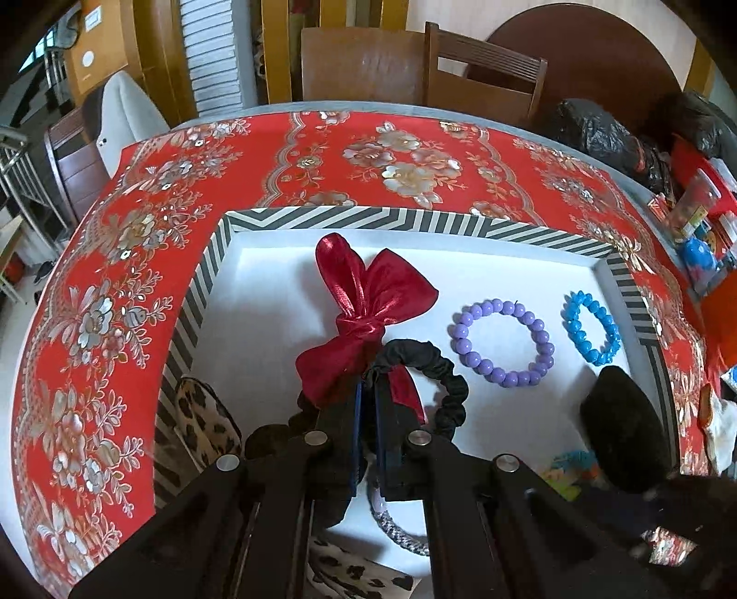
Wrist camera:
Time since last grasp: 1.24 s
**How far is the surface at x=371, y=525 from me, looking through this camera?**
4.4 inches

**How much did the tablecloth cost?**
I can't tell the tablecloth's price from the photo.

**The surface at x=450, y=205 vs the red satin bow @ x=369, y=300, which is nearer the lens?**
the red satin bow @ x=369, y=300

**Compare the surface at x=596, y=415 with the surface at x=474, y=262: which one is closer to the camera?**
the surface at x=596, y=415

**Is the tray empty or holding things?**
The tray is holding several things.

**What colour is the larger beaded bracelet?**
The larger beaded bracelet is purple.

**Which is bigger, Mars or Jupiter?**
Jupiter is much bigger than Mars.

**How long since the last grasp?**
1.24 s

